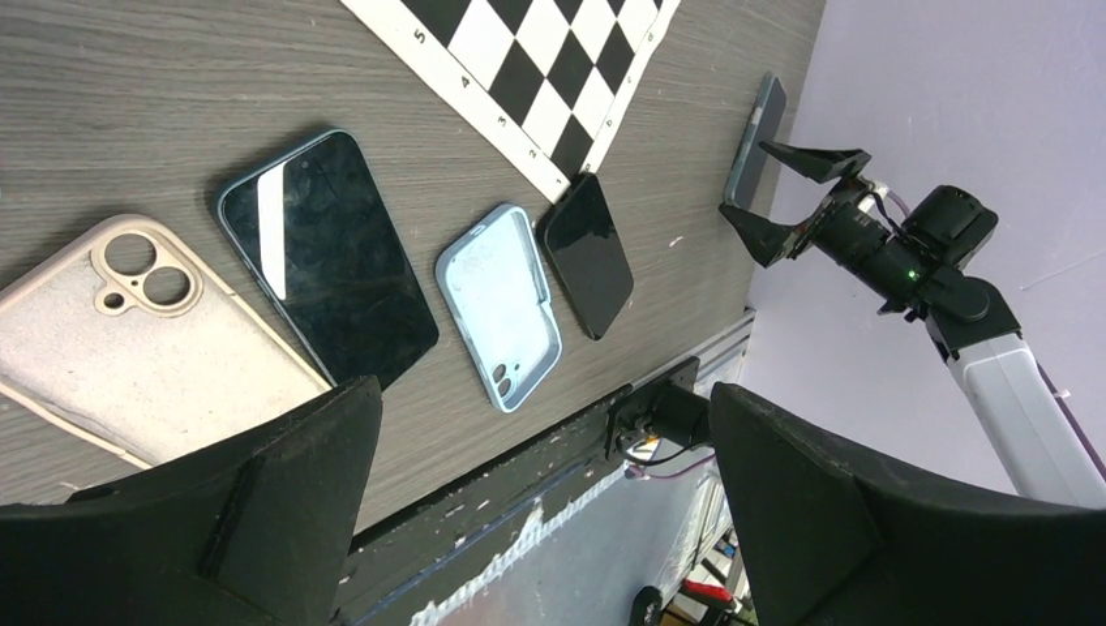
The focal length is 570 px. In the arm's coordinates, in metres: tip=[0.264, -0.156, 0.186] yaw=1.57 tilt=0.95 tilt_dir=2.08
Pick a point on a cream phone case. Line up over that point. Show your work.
Cream phone case: pixel (155, 377)
Going straight down, the gripper lands at: (249, 248)
Error right in the picture ≈ -0.047 m
Error up in the picture ≈ -0.045 m
Picture right, in the arm's axes = (cos(yaw), sin(yaw)) = (cos(1.57), sin(1.57)) = (0.001, 1.000)
Picture up, in the arm's axes = (-sin(yaw), cos(yaw)) = (-1.000, 0.001)
Move = error right × picture right + error up × picture up = -0.047 × (0.001, 1.000) + (-0.045) × (-1.000, 0.001) = (0.045, -0.047) m
Target = tip + move = (0.264, -0.156) + (0.045, -0.047) = (0.309, -0.203) m
Length of the move = √(0.045² + (-0.047)²) = 0.065 m
Lined up to begin with (within 0.02 m)? 0.065 ≥ 0.02, so no
